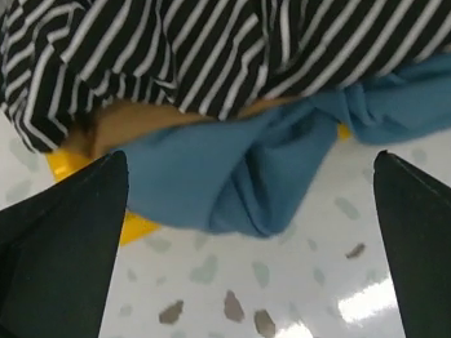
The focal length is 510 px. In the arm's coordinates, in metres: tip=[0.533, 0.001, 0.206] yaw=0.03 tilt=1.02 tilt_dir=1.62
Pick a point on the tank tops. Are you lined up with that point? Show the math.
Tank tops: at (322, 45)
Spot straight below the gripper: (260, 170)
Error right in the image ≈ 0.028 m
Error up in the image ≈ 0.051 m
Image right, in the arm's axes = (cos(yaw), sin(yaw)) = (cos(0.03), sin(0.03)) = (1.000, 0.030)
Image up, in the arm's axes = (-sin(yaw), cos(yaw)) = (-0.030, 1.000)
Move = error right × image right + error up × image up = 0.028 × (1.000, 0.030) + 0.051 × (-0.030, 1.000) = (0.026, 0.052) m
Target = tip + move = (0.533, 0.001) + (0.026, 0.052) = (0.559, 0.053) m
Distance to move = √(0.026² + 0.052²) = 0.058 m
Lined up (within 0.02 m)? 0.058 ≥ 0.02, so no
